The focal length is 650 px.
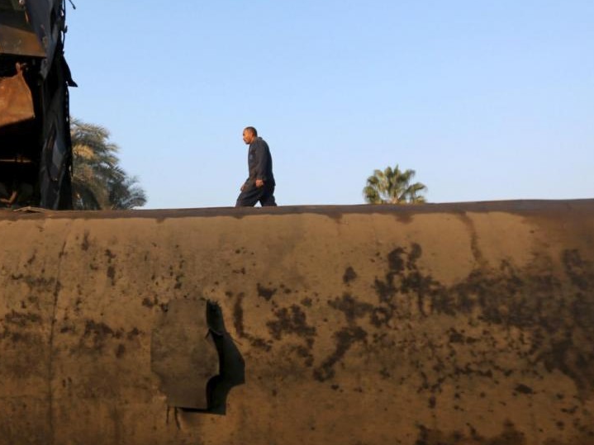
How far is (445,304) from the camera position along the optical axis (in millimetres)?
3508

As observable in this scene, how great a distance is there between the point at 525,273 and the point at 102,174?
77.7ft

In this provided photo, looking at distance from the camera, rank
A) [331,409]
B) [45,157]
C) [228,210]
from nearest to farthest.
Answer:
1. [331,409]
2. [228,210]
3. [45,157]

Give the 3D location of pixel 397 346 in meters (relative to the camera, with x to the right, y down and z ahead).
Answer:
(0.51, 0.64, 3.43)

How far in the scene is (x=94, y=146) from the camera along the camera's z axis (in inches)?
1001

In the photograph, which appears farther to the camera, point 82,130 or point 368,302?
point 82,130

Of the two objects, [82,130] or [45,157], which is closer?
[45,157]

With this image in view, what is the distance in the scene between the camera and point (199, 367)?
11.2 feet

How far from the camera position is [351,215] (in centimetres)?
393

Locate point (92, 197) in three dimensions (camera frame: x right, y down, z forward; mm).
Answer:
(-7434, -895, 22899)

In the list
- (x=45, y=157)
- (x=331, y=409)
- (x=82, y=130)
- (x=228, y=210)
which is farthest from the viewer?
(x=82, y=130)

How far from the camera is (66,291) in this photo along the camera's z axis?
3.73 meters

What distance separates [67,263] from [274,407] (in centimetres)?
152

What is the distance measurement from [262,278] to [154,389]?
85cm

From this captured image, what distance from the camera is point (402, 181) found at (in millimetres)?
36183

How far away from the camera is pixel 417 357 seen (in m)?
3.41

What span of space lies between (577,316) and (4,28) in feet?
19.5

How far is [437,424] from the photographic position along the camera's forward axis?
3328mm

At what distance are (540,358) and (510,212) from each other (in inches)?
33.8

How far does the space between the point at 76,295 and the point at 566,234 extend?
274 cm

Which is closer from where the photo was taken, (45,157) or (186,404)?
(186,404)

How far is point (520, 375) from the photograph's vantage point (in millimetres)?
3360

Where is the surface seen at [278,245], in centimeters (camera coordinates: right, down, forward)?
(-11, 13, 376)
